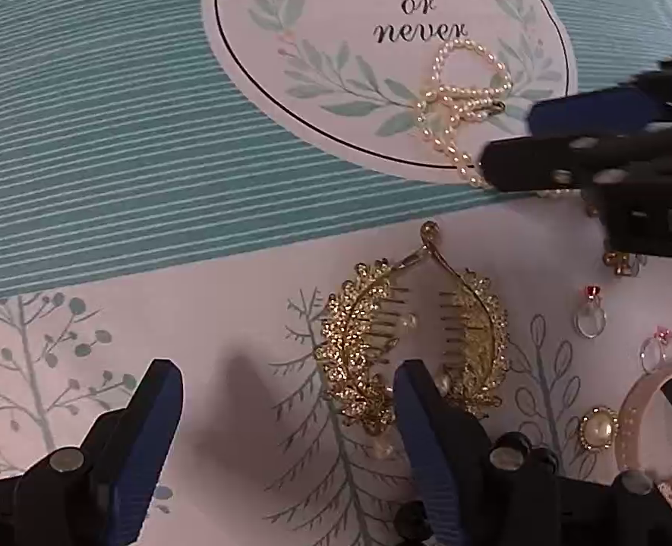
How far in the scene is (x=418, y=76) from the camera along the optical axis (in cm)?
19.8

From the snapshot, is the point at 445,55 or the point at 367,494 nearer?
the point at 367,494

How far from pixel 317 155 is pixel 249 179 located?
0.029 m

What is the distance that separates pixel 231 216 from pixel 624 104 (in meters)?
0.155

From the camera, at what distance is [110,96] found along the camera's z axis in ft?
0.557

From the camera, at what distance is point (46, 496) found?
63 millimetres

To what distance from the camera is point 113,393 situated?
144 mm

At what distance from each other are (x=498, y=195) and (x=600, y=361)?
0.285 ft

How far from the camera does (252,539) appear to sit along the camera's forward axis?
0.463ft

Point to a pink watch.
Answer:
(670,433)

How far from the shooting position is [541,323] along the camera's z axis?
0.179 meters

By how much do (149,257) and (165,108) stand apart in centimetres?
6.4

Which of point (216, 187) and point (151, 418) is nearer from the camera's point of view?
point (151, 418)

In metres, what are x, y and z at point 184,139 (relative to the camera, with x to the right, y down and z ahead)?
(-0.059, -0.052, 0.171)

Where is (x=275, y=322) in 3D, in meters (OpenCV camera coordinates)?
(-0.021, 0.017, 0.161)

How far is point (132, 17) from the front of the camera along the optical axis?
0.180m

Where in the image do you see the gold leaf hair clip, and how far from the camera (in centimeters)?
(412, 338), 16.8 centimeters

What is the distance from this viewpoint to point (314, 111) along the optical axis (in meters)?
0.184
